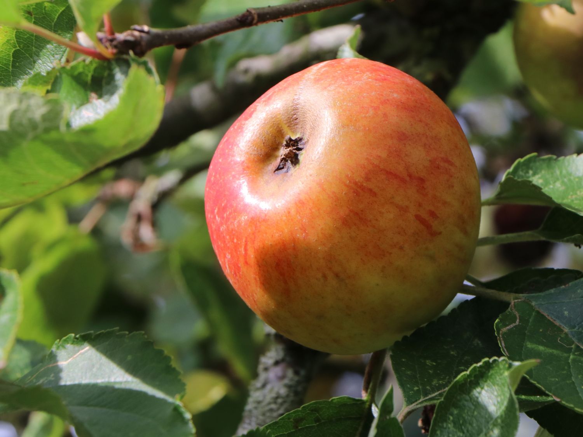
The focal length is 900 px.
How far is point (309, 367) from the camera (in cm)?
28.3
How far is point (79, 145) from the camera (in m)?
0.201
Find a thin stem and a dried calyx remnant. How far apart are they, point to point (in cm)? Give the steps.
Thin stem: at (64, 41), depth ≈ 23.0 cm
Dried calyx remnant: at (290, 154), depth ≈ 21.9 cm
Gap across the image ≈ 6.5 cm
Depth gap = 23.0 - 21.9 = 1.1 cm
Straight-line distance = sqrt(gap across the image^2 + depth gap^2) = sqrt(6.5^2 + 1.1^2) = 6.6 cm
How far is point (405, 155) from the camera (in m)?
0.208
